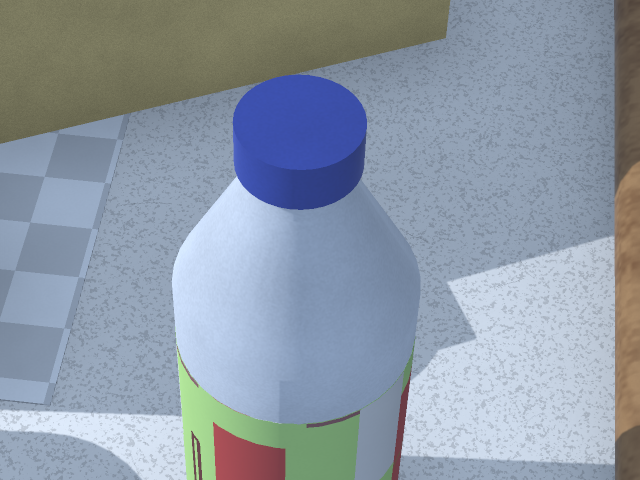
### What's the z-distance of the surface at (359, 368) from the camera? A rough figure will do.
About 36 centimeters.

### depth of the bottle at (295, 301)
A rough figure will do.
About 35 centimeters.

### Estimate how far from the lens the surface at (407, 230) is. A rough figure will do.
About 56 centimeters.

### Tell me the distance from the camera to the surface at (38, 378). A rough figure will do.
About 51 centimeters.

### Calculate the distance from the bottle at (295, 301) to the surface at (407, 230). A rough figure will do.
About 21 centimeters.

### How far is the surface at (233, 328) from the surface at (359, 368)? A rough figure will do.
About 3 centimeters.

